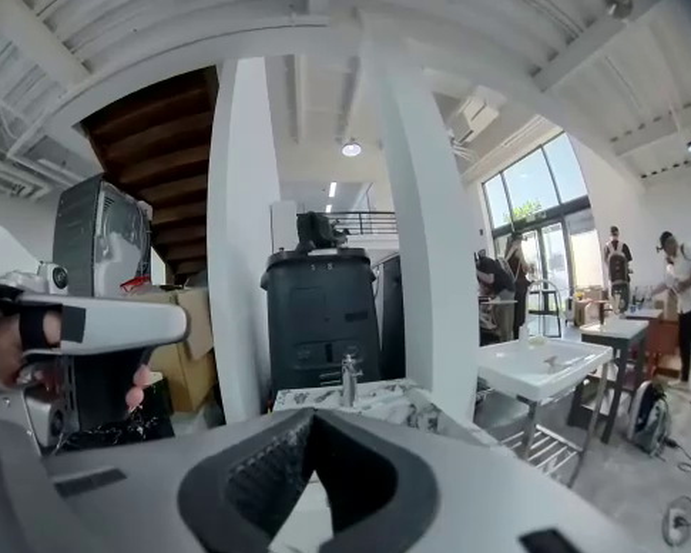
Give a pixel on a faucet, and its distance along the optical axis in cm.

column 349, row 374, 57.5 cm

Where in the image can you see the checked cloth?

I can't answer that: there isn't a checked cloth in the photo.

